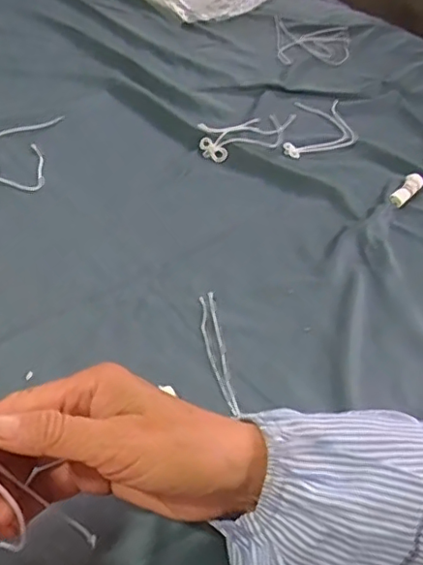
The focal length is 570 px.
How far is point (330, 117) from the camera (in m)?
0.717
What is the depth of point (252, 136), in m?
0.679
